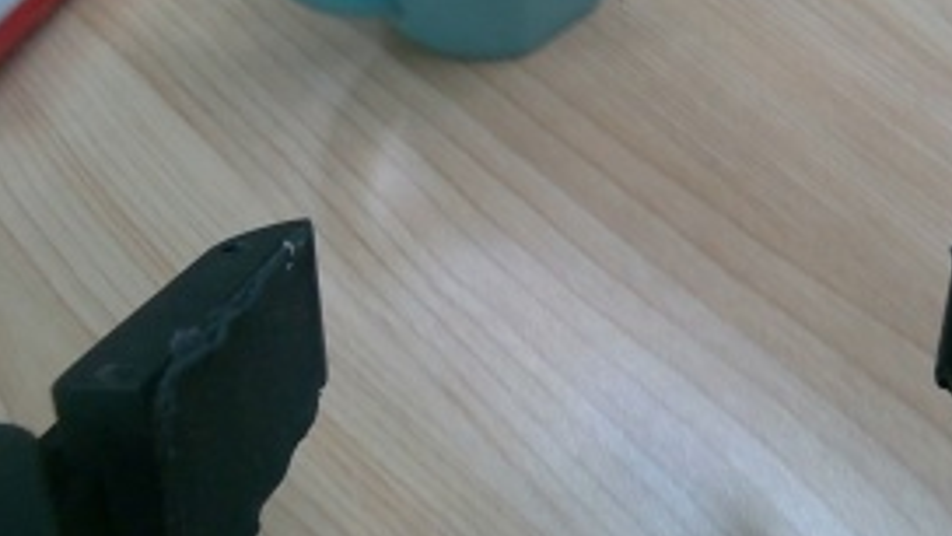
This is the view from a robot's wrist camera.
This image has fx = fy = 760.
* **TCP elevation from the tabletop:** 6cm
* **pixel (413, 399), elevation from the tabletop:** 0cm
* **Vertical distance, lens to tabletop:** 16cm
